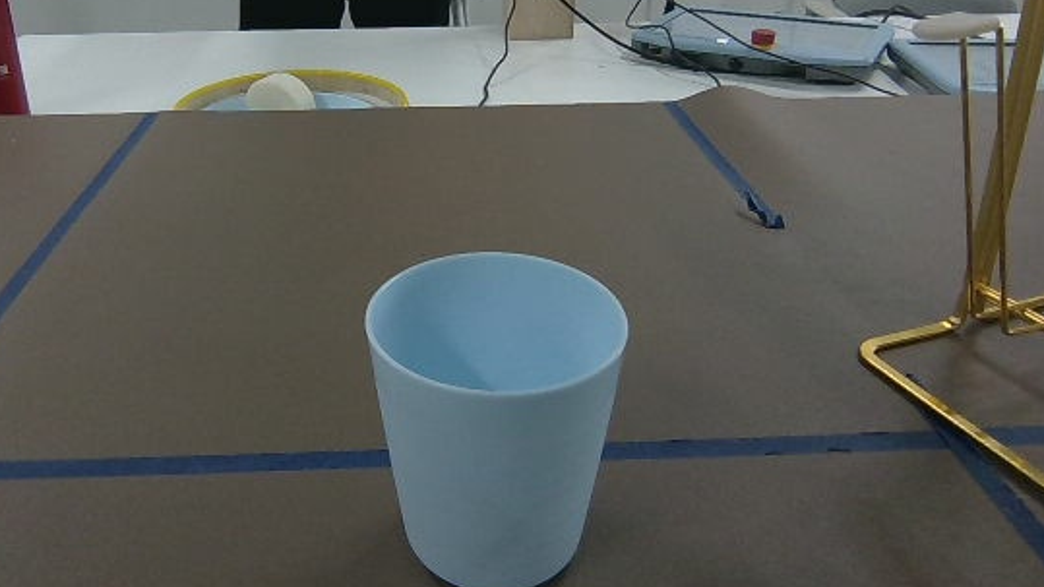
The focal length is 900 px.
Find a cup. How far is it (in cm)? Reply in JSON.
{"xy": [498, 347], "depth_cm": 30.9}
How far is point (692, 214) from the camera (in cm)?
52.2
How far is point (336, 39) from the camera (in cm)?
131.9
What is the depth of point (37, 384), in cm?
38.3
